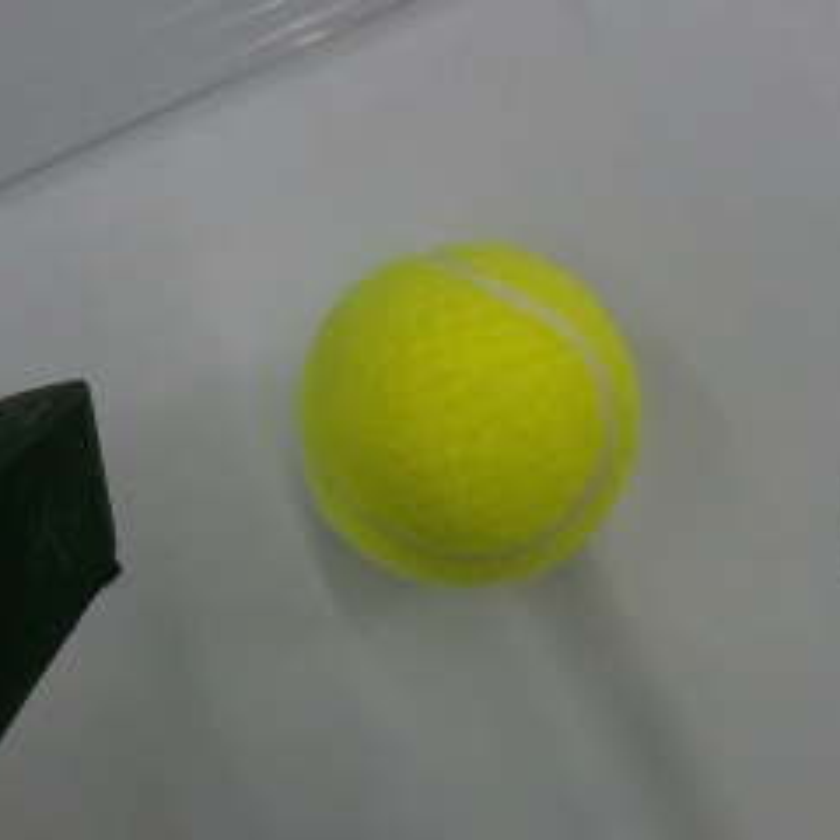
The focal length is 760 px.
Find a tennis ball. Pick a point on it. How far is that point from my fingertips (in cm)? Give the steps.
Where the fingertips would meet: at (489, 463), depth: about 11.2 cm
Tennis ball: at (470, 411), depth: about 12.4 cm
Forward = object depth - fingertip depth = 12.4 - 11.2 = 1.2 cm
Right of the fingertips: about -0.2 cm
Down from the fingertips: about -0.8 cm
Straight-line distance = sqrt(forward^2 + right^2 + down^2) = sqrt(1.2^2 + (-0.2)^2 + (-0.8)^2) = 1.5 cm
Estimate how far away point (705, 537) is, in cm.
18.1
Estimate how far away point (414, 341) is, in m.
0.128
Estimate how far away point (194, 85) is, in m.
0.217
